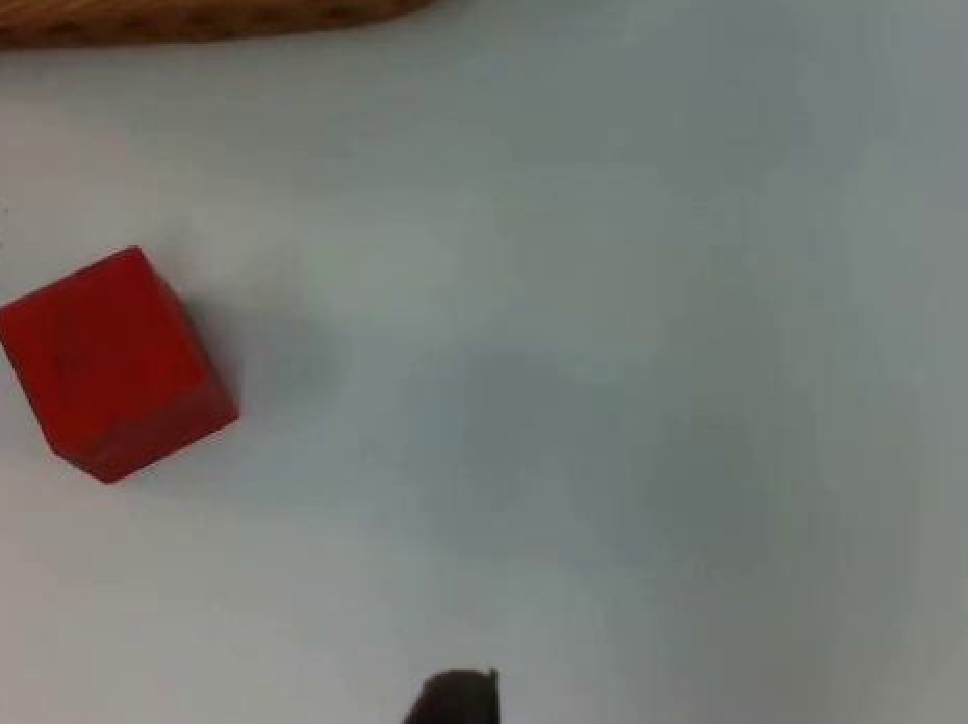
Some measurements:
[INFO] the red cube span across: 5.3 cm.
[INFO] the red cube depth estimate: 38.3 cm.
